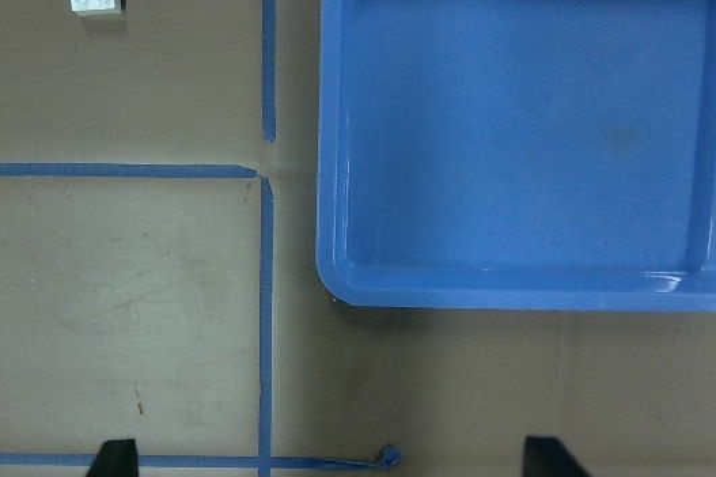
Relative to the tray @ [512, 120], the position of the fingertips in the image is lower.
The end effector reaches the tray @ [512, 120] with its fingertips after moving 15.9 cm right, 9.5 cm up and 33.4 cm forward.
